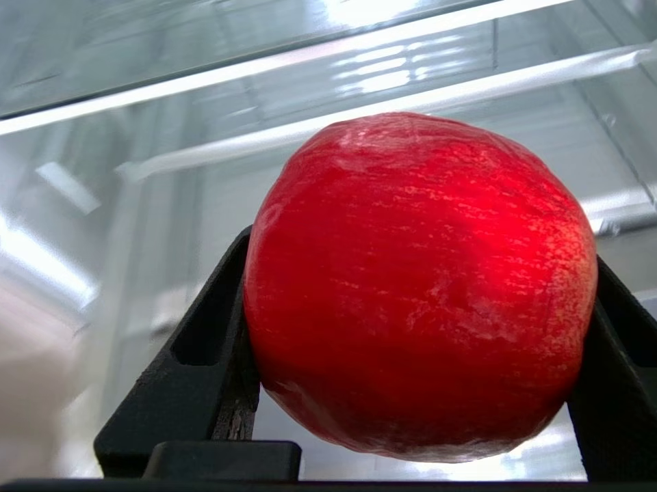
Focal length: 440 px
[request] Taking 20 centimetres as the threshold, is the spot at <604, 187> beyond it from the camera? Write 1 for yes and 0 for no.
[reply] 1
[request] is the spot at <58, 109> further away than 11 centimetres from cam
Write 1 for yes and 0 for no.
[reply] 1
[request] Is it the spot at <647, 269> or the spot at <18, 100> that's closer to the camera?
[reply] Looks like the spot at <18, 100>.
